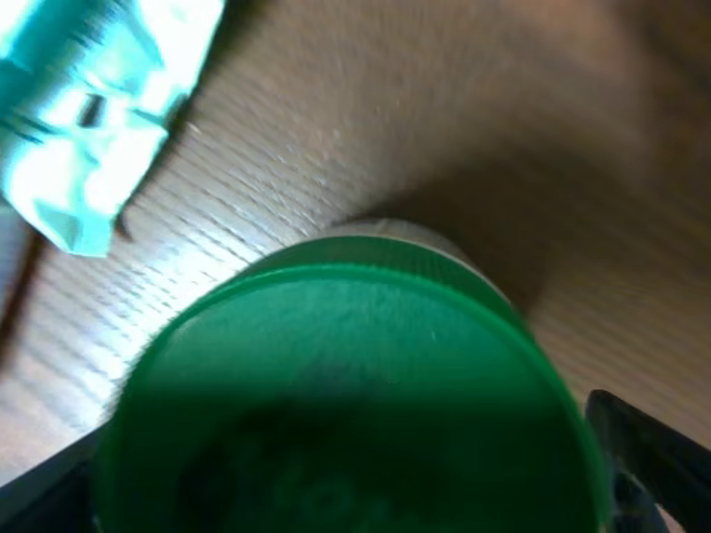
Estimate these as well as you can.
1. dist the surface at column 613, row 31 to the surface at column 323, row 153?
8.4 centimeters
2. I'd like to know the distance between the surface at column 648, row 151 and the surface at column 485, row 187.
4.4 centimeters
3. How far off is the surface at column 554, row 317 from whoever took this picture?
13.7 centimeters
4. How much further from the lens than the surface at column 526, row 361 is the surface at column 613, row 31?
6.6 centimeters
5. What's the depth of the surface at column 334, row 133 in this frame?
13.6 centimeters
